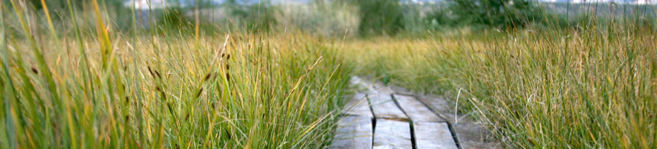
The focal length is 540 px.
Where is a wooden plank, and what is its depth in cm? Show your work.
Pixel: (417, 109)
Edge pixels: (393, 95), (445, 121)
Apparent span = sqrt((445 - 393)^2 + (121 - 95)^2) = 58 px
Actual span ≈ 32.0 cm
Depth = focal length * actual span / apparent span = 540 * 32.0 / 58 = 297.9 cm
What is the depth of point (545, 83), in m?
2.067
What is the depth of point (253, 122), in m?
1.825
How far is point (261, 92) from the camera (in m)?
1.848
